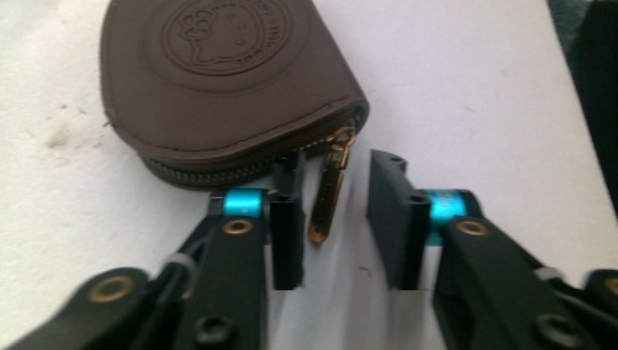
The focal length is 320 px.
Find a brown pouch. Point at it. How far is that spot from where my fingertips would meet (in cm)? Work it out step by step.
Where the fingertips would meet: pixel (336, 196), depth ≈ 11.4 cm
Brown pouch: pixel (231, 86), depth ≈ 10.5 cm
Forward = object depth - fingertip depth = 10.5 - 11.4 = -0.9 cm
Right of the fingertips ≈ -3.5 cm
Down from the fingertips ≈ -3.7 cm
Total distance = √(forward² + right² + down²) = √((-0.9)² + (-3.5)² + (-3.7)²) = 5.2 cm
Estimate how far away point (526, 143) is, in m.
0.125
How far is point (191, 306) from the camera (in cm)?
5.0
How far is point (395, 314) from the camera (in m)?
0.096
